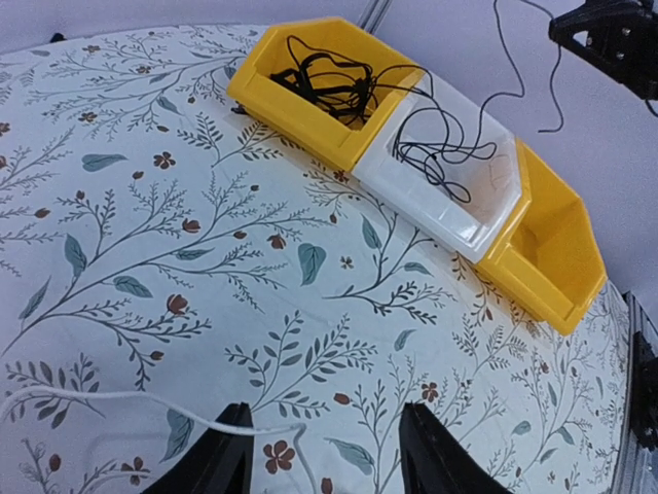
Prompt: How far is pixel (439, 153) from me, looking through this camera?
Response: 15.0 inches

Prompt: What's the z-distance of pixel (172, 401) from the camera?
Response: 5.6 inches

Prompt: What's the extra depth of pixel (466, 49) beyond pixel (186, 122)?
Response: 10.8 inches

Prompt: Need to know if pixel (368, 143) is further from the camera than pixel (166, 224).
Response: yep

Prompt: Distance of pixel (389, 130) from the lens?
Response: 9.7 inches

